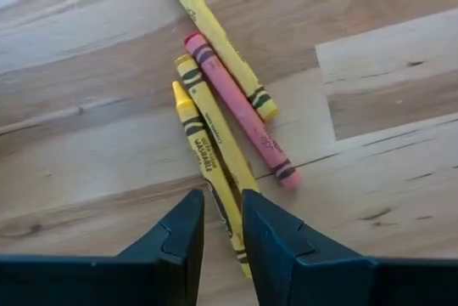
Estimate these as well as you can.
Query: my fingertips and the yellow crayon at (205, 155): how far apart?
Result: 2.2 centimetres.
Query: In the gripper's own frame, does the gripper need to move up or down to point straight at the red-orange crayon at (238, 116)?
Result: Up.
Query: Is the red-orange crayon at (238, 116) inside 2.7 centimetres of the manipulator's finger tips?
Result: No.
